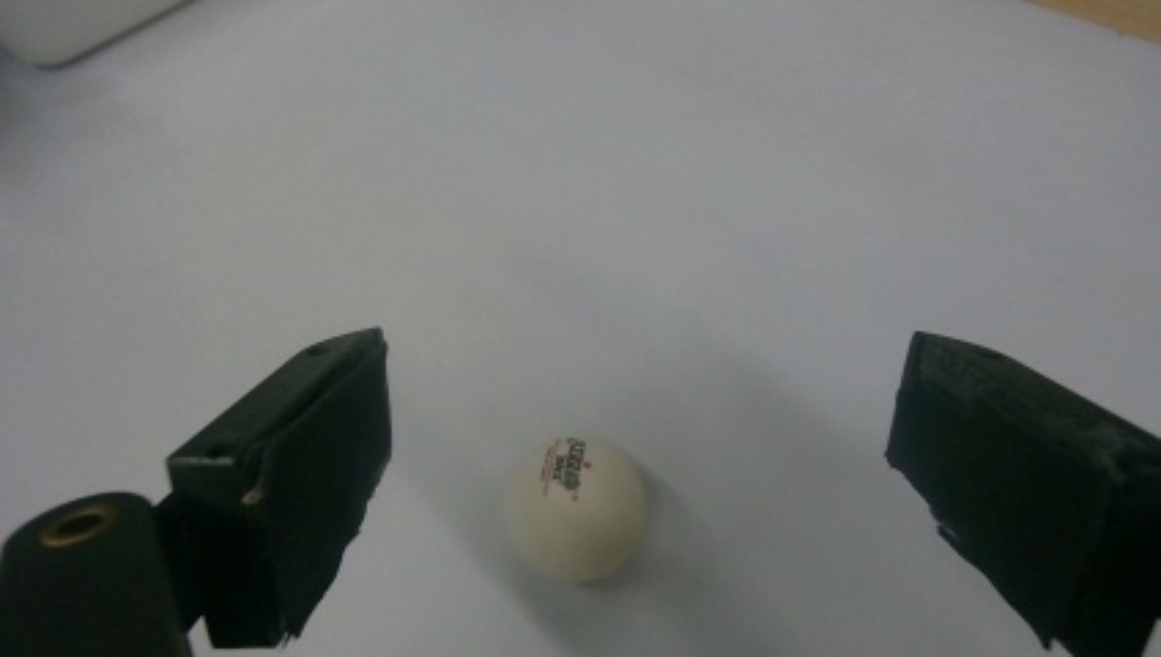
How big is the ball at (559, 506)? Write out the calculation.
Physical size ≈ 3.9 cm
Endpoints: (507, 499), (648, 520)
Size in pixels = √((648 − 507)² + (520 − 499)²) = 143 px
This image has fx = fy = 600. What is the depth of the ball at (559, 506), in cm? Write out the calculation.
Depth = focal length × physical size ÷ size in pixels = 600 × 3.9 ÷ 143 = 16.4 cm
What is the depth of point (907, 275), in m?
0.23
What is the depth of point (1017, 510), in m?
0.07
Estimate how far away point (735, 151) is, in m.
0.27
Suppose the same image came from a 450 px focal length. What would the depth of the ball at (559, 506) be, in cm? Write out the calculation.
Depth = focal length × physical size ÷ size in pixels = 450 × 3.9 ÷ 143 = 12.3 cm
